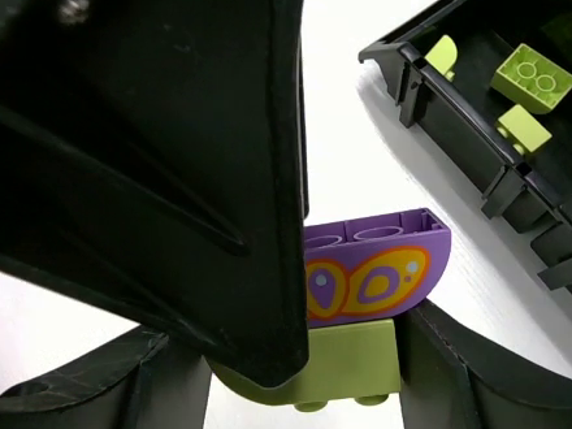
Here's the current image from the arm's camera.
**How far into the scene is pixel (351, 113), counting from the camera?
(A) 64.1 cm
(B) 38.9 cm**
B

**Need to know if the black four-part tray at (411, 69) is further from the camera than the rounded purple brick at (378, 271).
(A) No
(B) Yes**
B

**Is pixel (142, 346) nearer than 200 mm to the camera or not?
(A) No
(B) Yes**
B

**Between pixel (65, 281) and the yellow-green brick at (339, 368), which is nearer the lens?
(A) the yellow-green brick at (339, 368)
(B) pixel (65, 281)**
B

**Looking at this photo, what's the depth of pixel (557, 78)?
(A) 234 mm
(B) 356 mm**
B

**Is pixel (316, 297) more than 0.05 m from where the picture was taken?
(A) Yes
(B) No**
A

